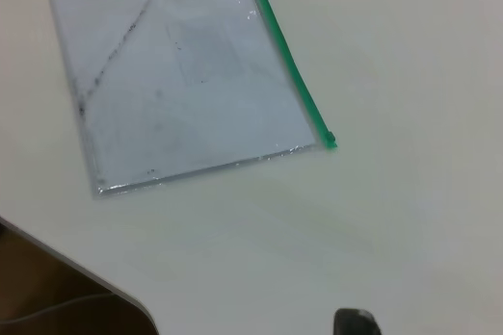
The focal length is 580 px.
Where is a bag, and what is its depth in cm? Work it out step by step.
Pixel: (180, 69)
Endpoints: (70, 84), (285, 40)
Size in pixels = √((285 − 70)² + (84 − 40)²) = 219 px
True size ≈ 23.6 cm
Depth = focal length × true size / size in pixels = 580 × 23.6 / 219 = 62.5 cm
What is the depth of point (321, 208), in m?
0.542
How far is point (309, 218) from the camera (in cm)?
53.6
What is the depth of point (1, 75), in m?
0.601
